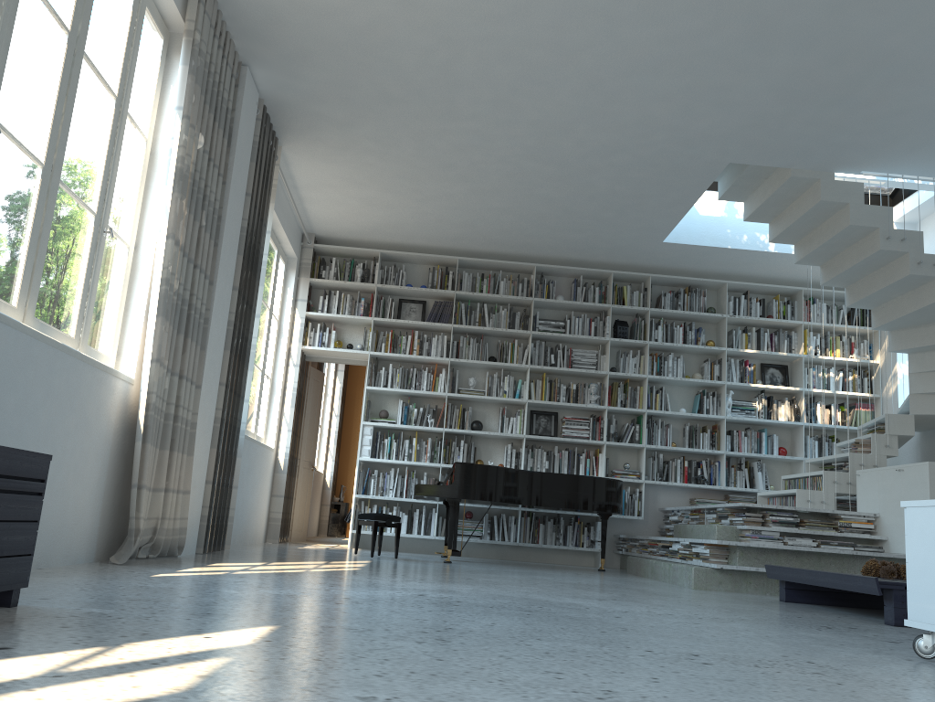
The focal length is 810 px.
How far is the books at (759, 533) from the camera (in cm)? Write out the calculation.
Opposite edges: (739, 533), (779, 536)
Physical size: about 31.4 cm
Size in pixels = sqrt((779 - 739)^2 + (536 - 533)^2) = 40 px
Distance = focal length * physical size / size in pixels = 810 * 31.4 / 40 = 635.9 cm
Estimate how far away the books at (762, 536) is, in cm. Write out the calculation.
Opposite edges: (739, 536), (780, 537)
Physical size: about 32.2 cm
Size in pixels = sqrt((780 - 739)^2 + (537 - 536)^2) = 41 px
Distance = focal length * physical size / size in pixels = 810 * 32.2 / 41 = 636.1 cm
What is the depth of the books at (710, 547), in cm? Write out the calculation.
Opposite edges: (691, 546), (729, 547)
Physical size: about 27.4 cm
Size in pixels = sqrt((729 - 691)^2 + (547 - 546)^2) = 38 px
Distance = focal length * physical size / size in pixels = 810 * 27.4 / 38 = 584.1 cm
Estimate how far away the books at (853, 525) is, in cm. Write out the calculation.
Opposite edges: (832, 527), (874, 527)
Physical size: about 33.6 cm
Size in pixels = 874 - 832 = 42 px
Distance = focal length * physical size / size in pixels = 810 * 33.6 / 42 = 648.0 cm
